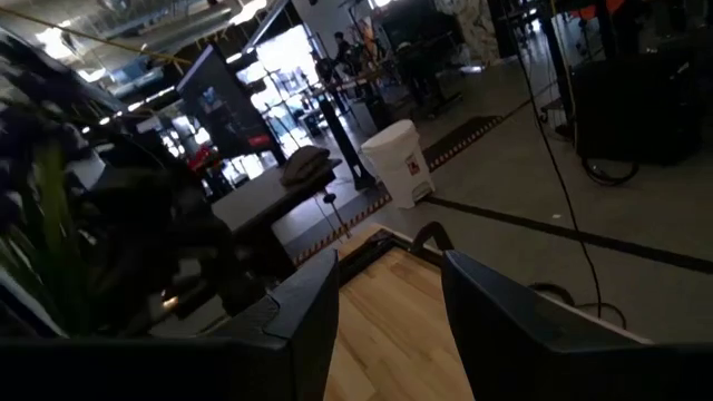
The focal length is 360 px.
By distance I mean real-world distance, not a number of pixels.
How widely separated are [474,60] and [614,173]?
378.2 centimetres

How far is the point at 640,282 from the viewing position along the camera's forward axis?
4.827 feet

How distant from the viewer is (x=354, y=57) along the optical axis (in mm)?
5006

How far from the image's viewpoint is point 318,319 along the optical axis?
0.267 ft

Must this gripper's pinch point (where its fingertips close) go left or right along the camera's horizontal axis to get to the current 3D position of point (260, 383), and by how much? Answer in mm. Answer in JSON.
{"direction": "left", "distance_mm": 24}

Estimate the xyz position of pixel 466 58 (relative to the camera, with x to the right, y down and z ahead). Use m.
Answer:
(1.594, -2.149, 5.369)

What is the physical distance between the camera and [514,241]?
2.052 meters

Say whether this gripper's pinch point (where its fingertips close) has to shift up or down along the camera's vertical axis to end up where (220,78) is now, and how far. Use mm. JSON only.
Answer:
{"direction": "up", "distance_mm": 412}

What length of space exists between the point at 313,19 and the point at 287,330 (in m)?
5.543

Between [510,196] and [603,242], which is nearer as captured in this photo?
[603,242]

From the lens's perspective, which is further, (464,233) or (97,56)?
(97,56)

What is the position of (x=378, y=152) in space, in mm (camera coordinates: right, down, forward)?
(144, -384, 2747)

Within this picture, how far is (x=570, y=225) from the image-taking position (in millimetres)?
1944

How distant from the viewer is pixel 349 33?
197.50 inches

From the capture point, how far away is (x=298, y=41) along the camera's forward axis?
16.142ft

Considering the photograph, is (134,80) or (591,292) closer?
(591,292)

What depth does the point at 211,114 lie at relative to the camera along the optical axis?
4.396 ft

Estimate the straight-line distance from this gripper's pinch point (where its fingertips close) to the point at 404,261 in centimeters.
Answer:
73.7

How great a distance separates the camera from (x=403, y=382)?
0.556 m

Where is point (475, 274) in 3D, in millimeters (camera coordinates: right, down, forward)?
(28, 17, 88)

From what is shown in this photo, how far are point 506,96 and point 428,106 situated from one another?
3.951 ft

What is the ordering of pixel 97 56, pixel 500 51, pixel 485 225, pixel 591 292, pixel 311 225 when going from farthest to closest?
pixel 500 51 → pixel 97 56 → pixel 311 225 → pixel 485 225 → pixel 591 292

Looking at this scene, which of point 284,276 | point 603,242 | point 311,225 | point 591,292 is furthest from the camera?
point 311,225

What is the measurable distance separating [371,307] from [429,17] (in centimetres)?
517.8

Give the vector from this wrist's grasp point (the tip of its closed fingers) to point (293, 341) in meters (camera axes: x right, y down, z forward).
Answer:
(-0.022, 0.005, -0.047)

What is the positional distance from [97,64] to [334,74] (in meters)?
2.915

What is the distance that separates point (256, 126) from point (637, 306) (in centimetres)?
157.2
